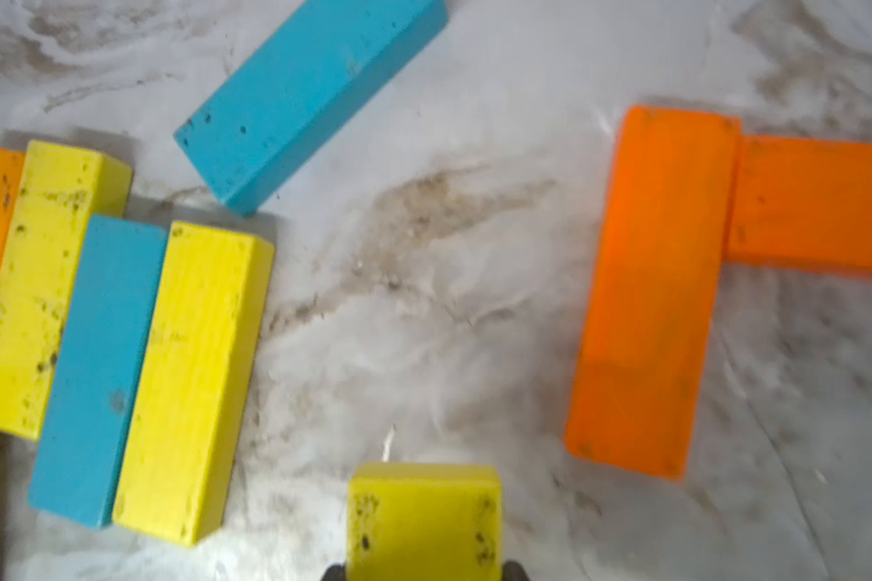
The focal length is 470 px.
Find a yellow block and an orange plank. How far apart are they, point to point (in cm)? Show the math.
Yellow block: pixel (423, 512), depth: about 8.4 cm
Orange plank: pixel (673, 171), depth: about 12.2 cm
Offset in the image plane: about 9.5 cm
Depth offset = 12.2 - 8.4 = 3.8 cm
Straight-line distance = sqrt(offset in the image plane^2 + depth offset^2) = sqrt(9.5^2 + 3.8^2) = 10.2 cm
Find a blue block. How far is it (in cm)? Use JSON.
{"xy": [372, 15], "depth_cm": 14.0}
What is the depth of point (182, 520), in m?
0.14
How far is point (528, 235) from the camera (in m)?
0.14
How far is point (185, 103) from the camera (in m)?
0.17
